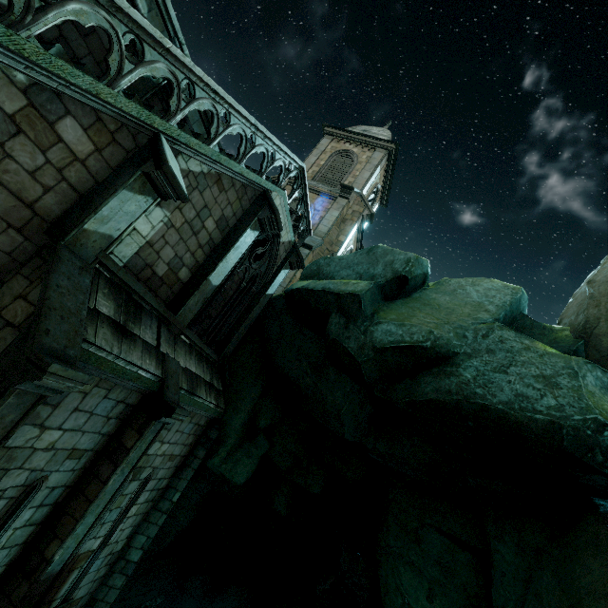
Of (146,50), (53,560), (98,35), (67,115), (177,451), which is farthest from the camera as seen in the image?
(177,451)

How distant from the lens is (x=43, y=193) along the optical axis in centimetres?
433

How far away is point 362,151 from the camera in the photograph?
2130cm

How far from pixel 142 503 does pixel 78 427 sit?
4499 mm

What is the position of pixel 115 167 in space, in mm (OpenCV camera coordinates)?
(-3133, -2265, 5051)

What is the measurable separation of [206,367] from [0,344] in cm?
566

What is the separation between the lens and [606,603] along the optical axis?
13.3ft

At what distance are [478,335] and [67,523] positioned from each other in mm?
8737

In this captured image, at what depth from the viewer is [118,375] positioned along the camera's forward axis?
5352 mm

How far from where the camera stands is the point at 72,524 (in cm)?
546

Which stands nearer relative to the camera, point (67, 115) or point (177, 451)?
point (67, 115)

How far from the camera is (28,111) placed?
3846 millimetres

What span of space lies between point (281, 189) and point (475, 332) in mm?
7043

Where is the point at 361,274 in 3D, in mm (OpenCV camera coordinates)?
(1657, -863, 8766)

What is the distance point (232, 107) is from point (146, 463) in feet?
28.4

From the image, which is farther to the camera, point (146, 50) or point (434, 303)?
point (434, 303)

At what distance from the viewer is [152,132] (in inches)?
209

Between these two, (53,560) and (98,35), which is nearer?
(53,560)

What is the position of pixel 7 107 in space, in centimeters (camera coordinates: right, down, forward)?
(-358, -236, 366)

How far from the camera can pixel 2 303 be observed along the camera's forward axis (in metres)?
4.05

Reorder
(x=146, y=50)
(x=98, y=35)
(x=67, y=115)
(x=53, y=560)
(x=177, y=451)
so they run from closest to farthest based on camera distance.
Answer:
(x=67, y=115), (x=146, y=50), (x=53, y=560), (x=98, y=35), (x=177, y=451)

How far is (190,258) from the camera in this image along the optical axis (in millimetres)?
7520

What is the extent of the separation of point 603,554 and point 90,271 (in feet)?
29.4
